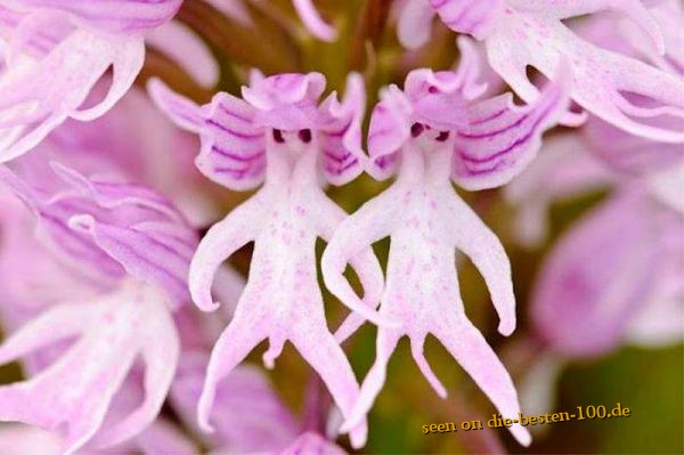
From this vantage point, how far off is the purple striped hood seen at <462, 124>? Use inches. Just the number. 4.9
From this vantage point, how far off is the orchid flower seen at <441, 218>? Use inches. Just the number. 4.9
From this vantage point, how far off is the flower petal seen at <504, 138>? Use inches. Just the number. 4.9
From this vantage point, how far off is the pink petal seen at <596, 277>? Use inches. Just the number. 6.2
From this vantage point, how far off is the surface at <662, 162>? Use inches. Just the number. 5.7
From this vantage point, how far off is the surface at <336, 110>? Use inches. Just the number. 4.9
